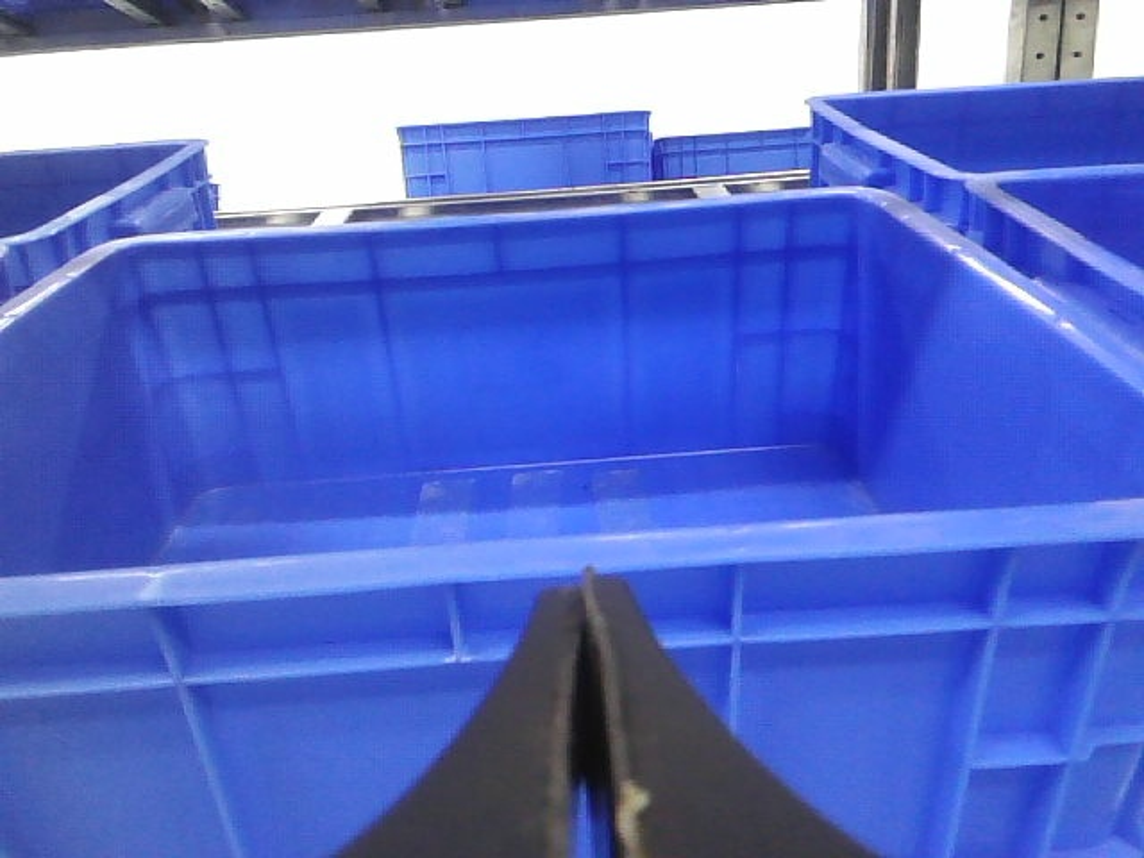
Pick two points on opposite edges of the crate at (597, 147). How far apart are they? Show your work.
True span ≈ 39.3 cm
Edges: (403, 162), (649, 146)
Span in the image = √((649 - 403)² + (162 - 146)²) = 247 px
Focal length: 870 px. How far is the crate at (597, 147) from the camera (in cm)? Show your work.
Distance from the camera = focal length × true span / span in the image = 870 × 39.3 / 247 = 138.4 cm
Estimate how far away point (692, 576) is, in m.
0.210
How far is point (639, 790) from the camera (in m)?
0.070
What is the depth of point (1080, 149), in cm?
77.7
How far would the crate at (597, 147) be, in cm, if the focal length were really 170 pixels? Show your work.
Distance from the camera = focal length × true span / span in the image = 170 × 39.3 / 247 = 27.0 cm
